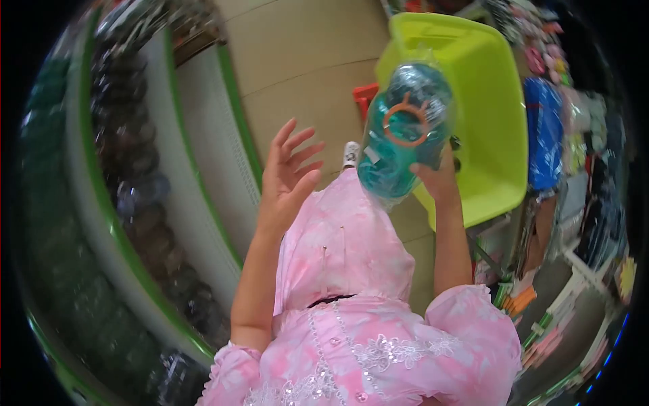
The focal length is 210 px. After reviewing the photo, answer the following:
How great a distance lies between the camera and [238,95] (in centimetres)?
95.3

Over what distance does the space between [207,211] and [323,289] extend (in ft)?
1.862

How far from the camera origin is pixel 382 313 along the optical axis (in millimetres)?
209

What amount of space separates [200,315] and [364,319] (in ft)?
2.810

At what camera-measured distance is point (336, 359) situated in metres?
0.154

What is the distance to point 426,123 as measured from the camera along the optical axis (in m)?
0.172

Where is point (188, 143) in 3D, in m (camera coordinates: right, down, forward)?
(-0.806, -0.390, 0.967)

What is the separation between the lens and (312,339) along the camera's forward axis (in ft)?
0.624

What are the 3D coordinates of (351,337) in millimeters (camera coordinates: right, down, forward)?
(25, 127, 178)

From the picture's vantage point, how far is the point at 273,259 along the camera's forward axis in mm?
302

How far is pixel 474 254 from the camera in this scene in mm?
881

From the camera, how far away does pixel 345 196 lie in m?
0.699

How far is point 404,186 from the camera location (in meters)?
0.287

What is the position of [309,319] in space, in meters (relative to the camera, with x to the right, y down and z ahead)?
(-0.020, 0.130, 0.222)

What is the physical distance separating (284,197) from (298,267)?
0.276 metres
